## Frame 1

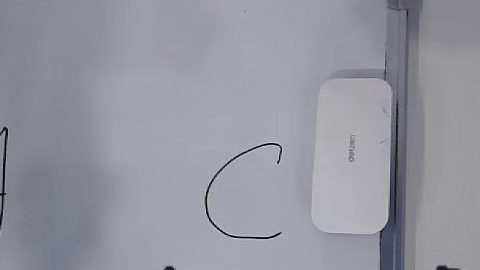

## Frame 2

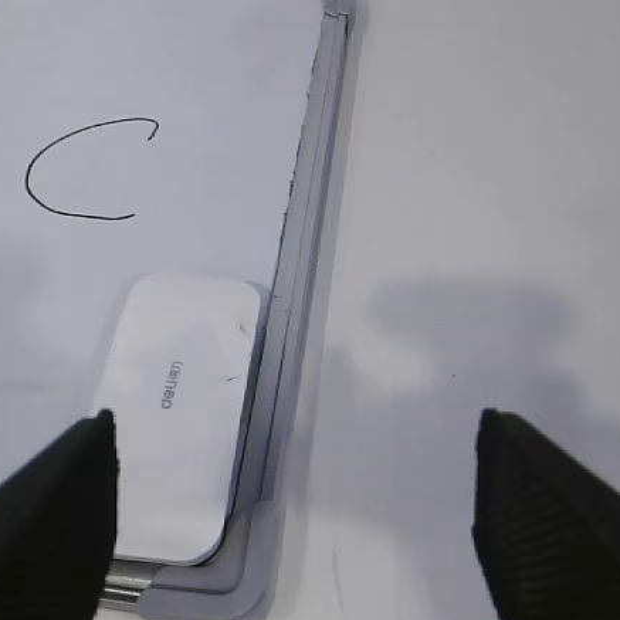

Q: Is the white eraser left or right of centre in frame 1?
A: right
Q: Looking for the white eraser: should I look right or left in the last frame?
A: left
